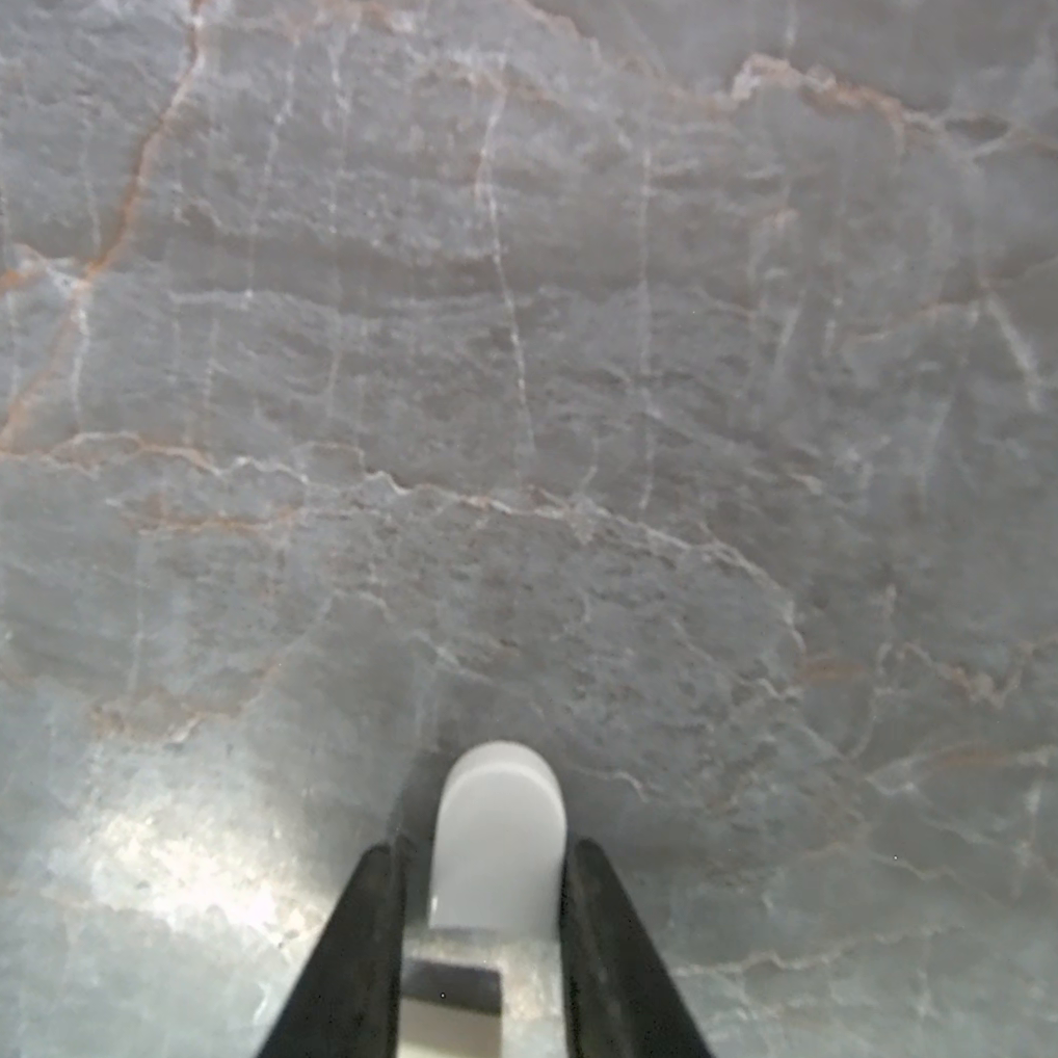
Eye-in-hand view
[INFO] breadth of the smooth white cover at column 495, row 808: 17 mm
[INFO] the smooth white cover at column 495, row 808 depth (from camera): 91 mm
